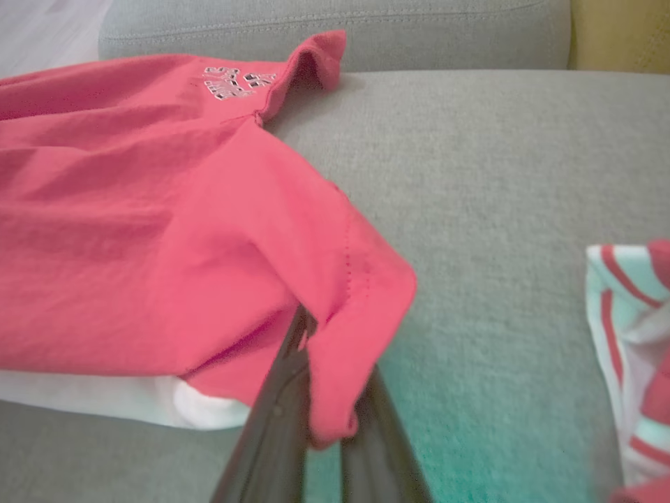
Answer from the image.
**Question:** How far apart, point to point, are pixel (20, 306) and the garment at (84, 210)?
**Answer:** 51 millimeters

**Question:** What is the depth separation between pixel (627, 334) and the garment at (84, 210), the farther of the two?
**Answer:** 48 millimeters

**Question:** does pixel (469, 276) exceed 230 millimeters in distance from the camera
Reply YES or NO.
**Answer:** NO

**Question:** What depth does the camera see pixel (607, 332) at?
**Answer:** 115 millimeters

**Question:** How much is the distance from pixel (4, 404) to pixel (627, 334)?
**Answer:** 239 millimeters

